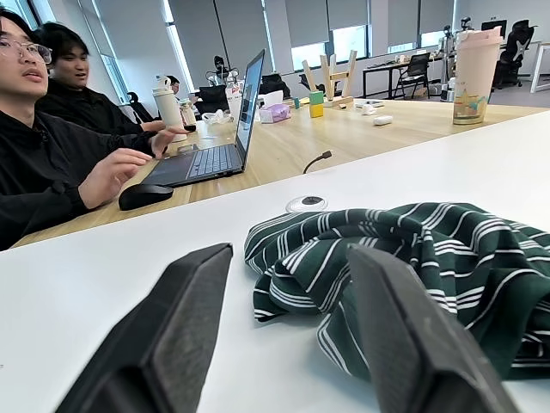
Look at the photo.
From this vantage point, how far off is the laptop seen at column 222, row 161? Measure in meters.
About 0.621 meters
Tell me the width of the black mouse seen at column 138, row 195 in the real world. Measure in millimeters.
About 40 millimeters
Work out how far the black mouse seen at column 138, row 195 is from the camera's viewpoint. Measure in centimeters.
About 48.3 centimeters
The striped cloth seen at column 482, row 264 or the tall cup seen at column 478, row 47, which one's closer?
The striped cloth
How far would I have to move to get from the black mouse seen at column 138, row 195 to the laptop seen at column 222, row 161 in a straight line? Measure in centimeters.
About 20.9 centimeters
